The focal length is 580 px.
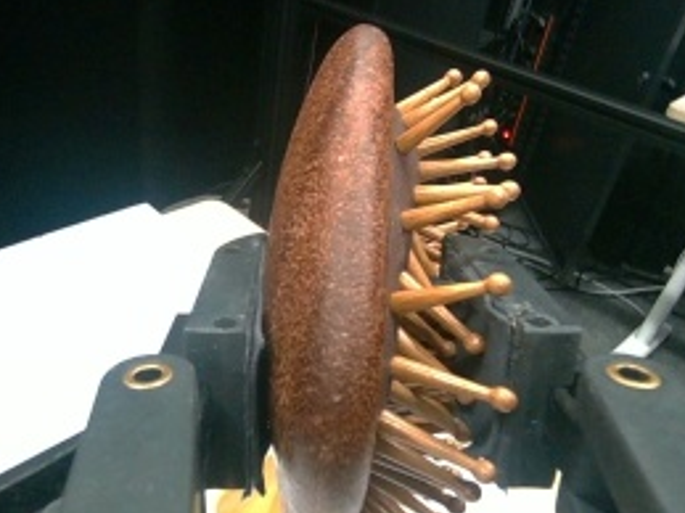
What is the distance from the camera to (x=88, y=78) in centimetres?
116.3

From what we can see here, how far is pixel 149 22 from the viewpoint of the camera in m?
1.21

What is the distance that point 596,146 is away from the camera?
1563 millimetres

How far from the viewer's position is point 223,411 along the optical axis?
7.6 cm

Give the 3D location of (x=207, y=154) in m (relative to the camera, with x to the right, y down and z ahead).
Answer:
(-0.364, -0.274, 1.517)

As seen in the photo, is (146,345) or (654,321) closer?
(146,345)

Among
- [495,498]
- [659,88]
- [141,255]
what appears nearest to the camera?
[495,498]

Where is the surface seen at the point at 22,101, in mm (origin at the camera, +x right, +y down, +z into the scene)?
(-632, -306, 1082)

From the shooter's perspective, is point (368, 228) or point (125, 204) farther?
point (125, 204)

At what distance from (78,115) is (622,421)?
1.31 m

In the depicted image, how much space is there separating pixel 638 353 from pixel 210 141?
50.34 inches

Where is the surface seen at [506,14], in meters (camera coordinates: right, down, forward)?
(0.510, -0.759, 1.813)

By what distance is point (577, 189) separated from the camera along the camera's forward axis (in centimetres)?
164.2

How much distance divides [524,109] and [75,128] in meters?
1.39

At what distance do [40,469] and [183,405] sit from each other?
17mm

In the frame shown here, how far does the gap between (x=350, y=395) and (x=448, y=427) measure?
0.03 meters

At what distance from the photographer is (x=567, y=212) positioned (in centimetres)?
168.4

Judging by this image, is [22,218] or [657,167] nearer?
[22,218]

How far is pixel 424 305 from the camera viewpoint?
0.285 ft

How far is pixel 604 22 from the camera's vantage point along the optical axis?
1578mm

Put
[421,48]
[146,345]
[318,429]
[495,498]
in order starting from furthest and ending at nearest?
1. [421,48]
2. [146,345]
3. [495,498]
4. [318,429]

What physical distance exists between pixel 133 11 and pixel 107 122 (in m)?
0.25

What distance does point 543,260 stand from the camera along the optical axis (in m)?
1.88
